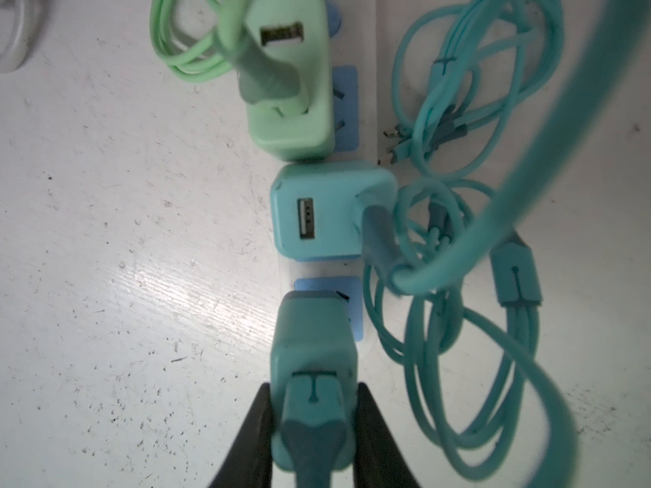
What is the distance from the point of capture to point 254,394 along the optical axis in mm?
183

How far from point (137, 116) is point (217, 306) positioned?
112 millimetres

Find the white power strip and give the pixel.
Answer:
[290, 271]

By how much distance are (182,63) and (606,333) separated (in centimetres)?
28.5

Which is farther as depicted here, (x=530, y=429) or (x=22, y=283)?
(x=530, y=429)

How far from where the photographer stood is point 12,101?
0.476ft

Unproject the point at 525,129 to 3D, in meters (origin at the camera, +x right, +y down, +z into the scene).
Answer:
(0.109, -0.058, 0.153)

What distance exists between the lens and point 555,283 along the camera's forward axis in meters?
0.17

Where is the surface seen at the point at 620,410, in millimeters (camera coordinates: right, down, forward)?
(192, 102, 188)

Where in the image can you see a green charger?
(288,84)

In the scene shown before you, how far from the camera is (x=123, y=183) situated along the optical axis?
15.5 centimetres

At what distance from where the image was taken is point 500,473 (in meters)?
0.20

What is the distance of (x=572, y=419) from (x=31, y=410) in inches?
14.48

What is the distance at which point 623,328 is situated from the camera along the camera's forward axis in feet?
0.58

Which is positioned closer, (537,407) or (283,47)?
(283,47)

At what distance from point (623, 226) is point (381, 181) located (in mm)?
174

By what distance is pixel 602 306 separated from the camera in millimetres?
173

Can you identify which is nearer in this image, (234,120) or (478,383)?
(234,120)

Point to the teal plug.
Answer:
(313, 334)

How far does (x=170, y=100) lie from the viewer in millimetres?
146
